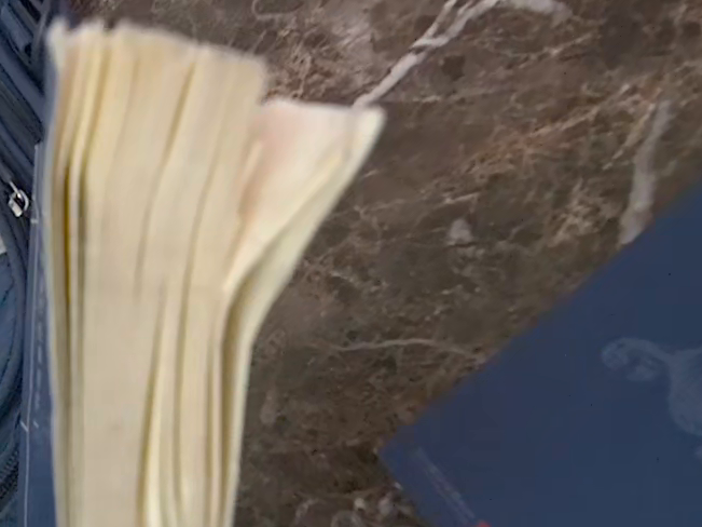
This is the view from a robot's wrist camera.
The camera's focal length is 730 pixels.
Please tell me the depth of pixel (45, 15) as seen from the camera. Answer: 0.305 m
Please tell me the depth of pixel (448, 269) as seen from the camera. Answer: 0.262 m
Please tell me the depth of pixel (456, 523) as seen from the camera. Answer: 0.222 m
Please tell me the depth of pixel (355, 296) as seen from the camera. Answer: 0.267 m
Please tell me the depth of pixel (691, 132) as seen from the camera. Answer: 0.255 m
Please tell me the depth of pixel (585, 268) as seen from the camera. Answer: 0.252 m
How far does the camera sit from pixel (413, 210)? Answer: 0.269 m
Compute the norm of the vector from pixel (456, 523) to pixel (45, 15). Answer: 0.250 m
